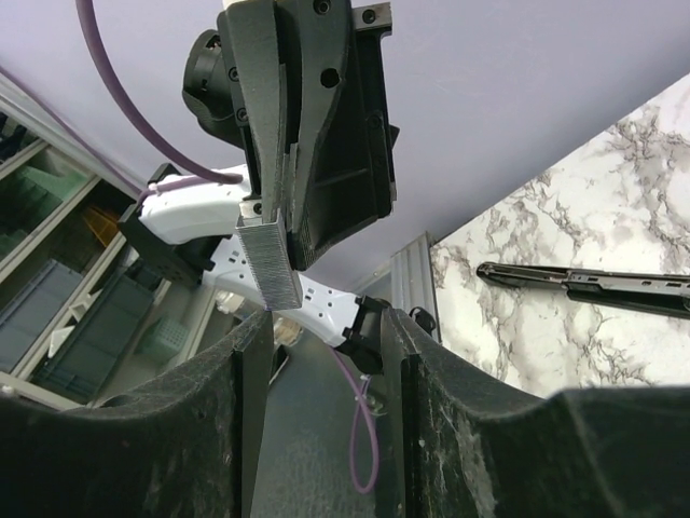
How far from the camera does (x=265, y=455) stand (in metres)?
0.801

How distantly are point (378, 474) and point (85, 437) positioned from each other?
0.592 meters

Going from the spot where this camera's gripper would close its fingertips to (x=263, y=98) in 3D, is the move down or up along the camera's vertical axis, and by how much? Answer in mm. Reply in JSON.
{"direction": "up", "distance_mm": 82}

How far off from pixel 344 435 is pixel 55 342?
5.597 feet

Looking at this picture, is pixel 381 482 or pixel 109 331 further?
pixel 109 331

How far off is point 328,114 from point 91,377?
2039mm

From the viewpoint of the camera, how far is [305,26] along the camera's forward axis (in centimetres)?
17.0

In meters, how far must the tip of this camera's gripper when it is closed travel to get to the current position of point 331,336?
0.394

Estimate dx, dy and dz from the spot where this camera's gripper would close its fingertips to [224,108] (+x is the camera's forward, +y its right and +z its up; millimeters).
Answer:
(123, -72, 116)

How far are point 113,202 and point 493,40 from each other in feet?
8.273

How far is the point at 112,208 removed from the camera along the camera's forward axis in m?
2.506

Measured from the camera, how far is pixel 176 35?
60.4cm

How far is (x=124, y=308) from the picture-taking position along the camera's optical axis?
6.825 ft

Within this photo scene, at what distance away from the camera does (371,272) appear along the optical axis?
89.6 centimetres

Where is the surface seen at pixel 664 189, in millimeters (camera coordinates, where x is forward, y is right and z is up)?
(489, 370, 83)

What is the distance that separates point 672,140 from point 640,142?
0.038m

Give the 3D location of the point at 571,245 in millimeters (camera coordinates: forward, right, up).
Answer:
(545, 291, 20)

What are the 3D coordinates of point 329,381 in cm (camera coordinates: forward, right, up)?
(78.1, -3.2, -22.1)

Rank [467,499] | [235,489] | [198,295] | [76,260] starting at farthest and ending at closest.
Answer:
1. [198,295]
2. [76,260]
3. [235,489]
4. [467,499]

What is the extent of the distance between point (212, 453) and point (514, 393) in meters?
0.054

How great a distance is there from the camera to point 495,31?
0.581m

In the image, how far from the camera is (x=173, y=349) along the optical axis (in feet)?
7.479

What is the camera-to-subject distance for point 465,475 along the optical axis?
5.8cm

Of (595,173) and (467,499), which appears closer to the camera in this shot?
(467,499)

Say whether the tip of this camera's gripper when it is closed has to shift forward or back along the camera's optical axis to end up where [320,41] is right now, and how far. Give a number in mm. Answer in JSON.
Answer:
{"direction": "forward", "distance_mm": 19}

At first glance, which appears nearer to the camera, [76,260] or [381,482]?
[381,482]

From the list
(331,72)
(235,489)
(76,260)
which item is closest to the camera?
(235,489)
